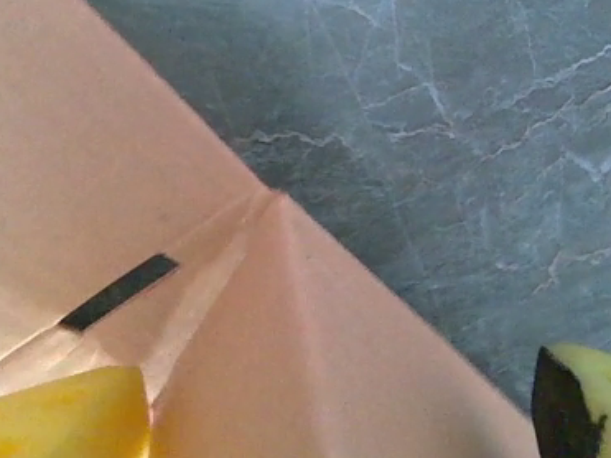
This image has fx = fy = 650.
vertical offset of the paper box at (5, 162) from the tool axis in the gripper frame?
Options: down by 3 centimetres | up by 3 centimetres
up by 3 centimetres
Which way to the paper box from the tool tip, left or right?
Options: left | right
left
